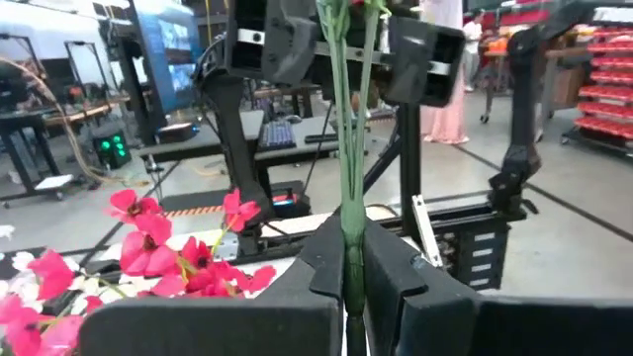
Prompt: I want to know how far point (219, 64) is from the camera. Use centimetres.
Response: Estimated at 55.3 cm.

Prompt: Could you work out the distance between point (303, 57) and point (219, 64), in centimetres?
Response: Approximately 40.5 cm.

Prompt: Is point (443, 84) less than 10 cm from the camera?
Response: no

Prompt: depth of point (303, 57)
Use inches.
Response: 8.0 in, roughly.

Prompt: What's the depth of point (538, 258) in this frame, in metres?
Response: It's roughly 1.814 m from the lens.

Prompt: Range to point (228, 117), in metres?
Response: About 0.602 m.

